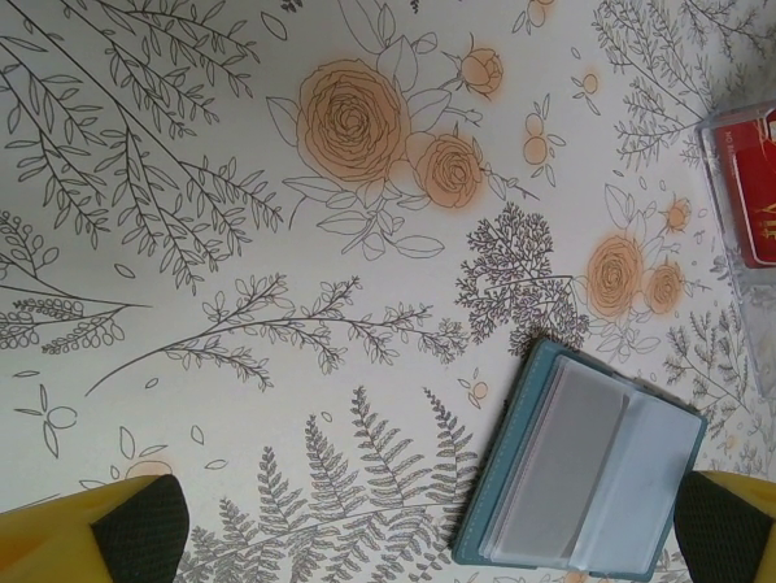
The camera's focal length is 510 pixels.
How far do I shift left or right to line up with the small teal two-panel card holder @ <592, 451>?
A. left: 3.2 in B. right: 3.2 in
B.
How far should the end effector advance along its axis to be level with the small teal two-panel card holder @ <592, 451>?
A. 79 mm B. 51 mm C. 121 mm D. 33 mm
C.
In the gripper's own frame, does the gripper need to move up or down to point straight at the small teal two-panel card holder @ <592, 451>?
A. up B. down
B.
